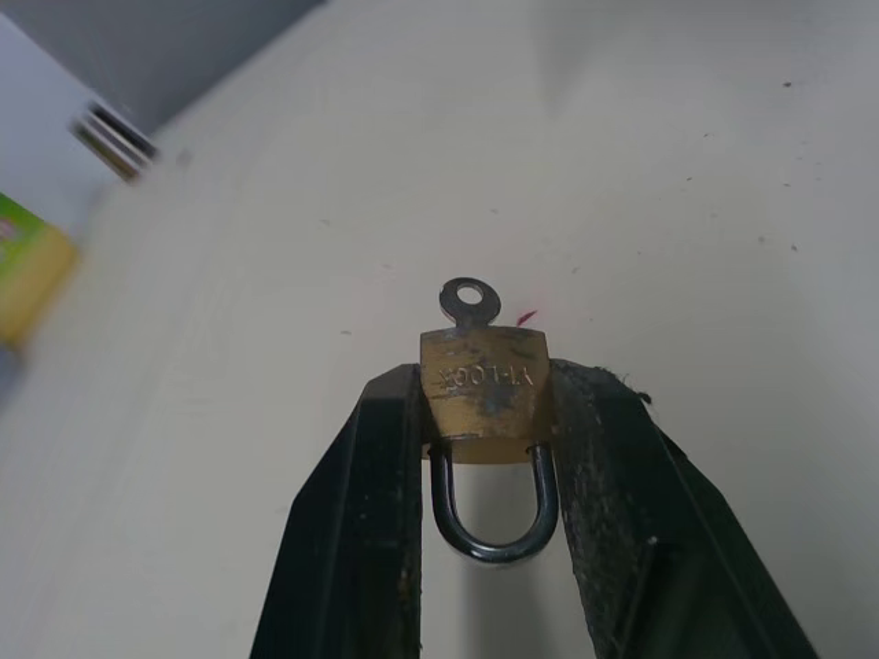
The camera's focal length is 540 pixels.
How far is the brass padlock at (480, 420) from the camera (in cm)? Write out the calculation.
Actual size ≈ 2.0 cm
Edges: (431, 424), (553, 415)
Size in the image = √((553 - 431)² + (424 - 415)²) = 122 px
Depth = focal length × actual size / size in the image = 540 × 2.0 / 122 = 8.9 cm
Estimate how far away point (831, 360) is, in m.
0.10
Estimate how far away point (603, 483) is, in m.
0.07
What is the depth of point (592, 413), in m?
0.07
